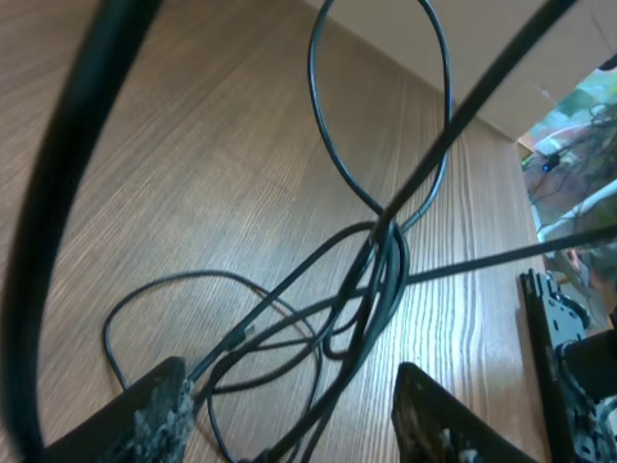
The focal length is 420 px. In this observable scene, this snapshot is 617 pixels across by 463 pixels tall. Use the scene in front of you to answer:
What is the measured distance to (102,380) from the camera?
274mm

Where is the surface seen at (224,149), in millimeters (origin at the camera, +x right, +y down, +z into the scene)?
(-92, -89, 453)

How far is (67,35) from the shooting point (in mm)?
436

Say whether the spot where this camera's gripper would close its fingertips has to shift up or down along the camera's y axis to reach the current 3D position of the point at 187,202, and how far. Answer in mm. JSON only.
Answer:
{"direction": "up", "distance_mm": 61}

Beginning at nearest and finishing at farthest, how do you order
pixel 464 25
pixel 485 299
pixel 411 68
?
pixel 485 299, pixel 464 25, pixel 411 68

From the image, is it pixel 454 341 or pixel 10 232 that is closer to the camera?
pixel 10 232

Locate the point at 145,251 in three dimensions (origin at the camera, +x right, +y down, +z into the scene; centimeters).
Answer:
(-13.5, 1.6, 34.2)

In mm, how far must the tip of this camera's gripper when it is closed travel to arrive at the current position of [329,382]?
278

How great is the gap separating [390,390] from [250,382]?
0.14 metres

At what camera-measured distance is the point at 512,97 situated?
82.0cm

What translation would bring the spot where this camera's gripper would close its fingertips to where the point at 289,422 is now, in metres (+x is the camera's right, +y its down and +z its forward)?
(-0.011, 0.113, 0.225)

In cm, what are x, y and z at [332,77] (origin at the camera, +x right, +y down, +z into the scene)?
(3.7, -24.3, 66.0)

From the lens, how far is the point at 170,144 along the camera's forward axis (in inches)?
16.56

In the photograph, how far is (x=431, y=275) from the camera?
0.50 metres

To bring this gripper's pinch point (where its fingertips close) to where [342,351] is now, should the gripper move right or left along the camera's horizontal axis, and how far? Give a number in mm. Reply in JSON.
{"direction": "right", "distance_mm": 34}

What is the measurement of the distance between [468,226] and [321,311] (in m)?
0.31

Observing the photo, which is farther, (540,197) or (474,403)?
(540,197)

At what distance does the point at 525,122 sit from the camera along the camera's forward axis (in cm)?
84.9

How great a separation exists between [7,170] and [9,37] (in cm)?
16.9

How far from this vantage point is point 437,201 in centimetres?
60.2

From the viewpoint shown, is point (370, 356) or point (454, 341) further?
point (454, 341)

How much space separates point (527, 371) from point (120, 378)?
0.44m

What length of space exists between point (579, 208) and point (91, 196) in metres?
2.67

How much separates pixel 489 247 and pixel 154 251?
1.503ft

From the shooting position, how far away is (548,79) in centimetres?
78.1

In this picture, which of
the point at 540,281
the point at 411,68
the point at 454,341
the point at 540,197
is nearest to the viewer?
the point at 454,341

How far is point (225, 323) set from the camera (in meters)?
0.34
